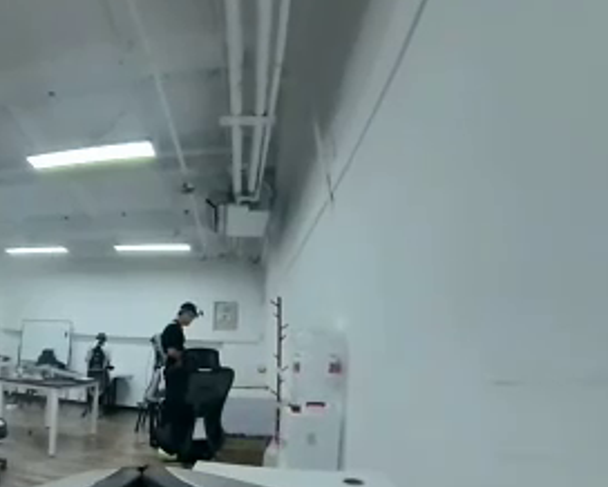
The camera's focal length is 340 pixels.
Estimate, in the real 3D scene, the distance from the spot at pixel (432, 157) to the spot at pixel (86, 39).
Answer: 2.63 m
From where the camera stands, is the spot at pixel (54, 12) or the spot at pixel (86, 39) closer?
Answer: the spot at pixel (54, 12)
How much distance separates the camera from the spot at pixel (193, 92)?
Answer: 3.01 m
Is the camera closer to the spot at pixel (101, 441) than to the spot at pixel (432, 157)?
Answer: nope
